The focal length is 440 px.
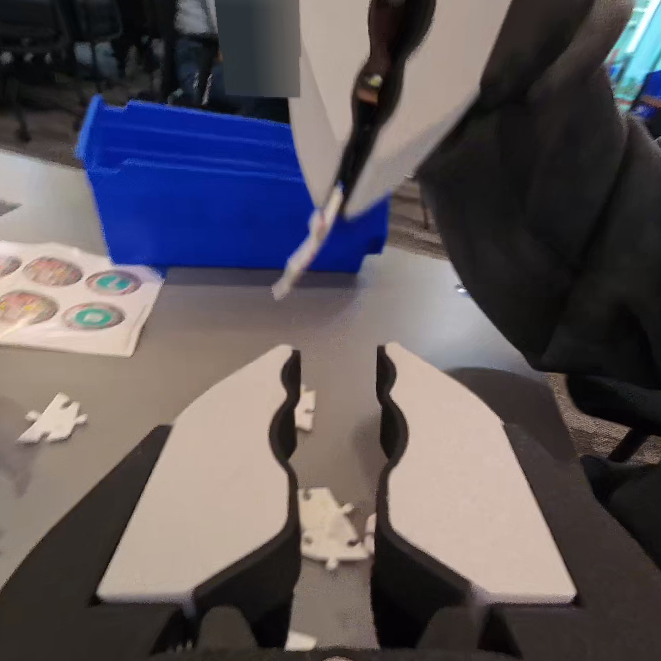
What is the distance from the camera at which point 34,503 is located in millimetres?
232

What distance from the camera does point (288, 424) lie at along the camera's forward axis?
99mm

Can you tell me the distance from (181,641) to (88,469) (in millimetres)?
234

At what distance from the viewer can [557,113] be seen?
9.72 inches

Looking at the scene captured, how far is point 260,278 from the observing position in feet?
1.57

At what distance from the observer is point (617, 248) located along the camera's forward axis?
0.941 ft

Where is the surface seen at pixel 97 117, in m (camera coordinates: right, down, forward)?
(-0.250, -0.222, 0.514)

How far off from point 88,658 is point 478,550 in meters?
0.06

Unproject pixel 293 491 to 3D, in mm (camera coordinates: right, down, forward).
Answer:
(-7, 30, 76)

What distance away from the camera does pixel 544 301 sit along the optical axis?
31.2cm

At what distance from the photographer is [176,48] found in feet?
6.45

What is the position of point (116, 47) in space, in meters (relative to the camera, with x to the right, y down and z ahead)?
(-1.670, -2.167, 3.805)

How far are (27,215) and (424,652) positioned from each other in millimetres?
575

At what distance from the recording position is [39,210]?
50.8 cm

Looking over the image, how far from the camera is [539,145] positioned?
25.5 cm
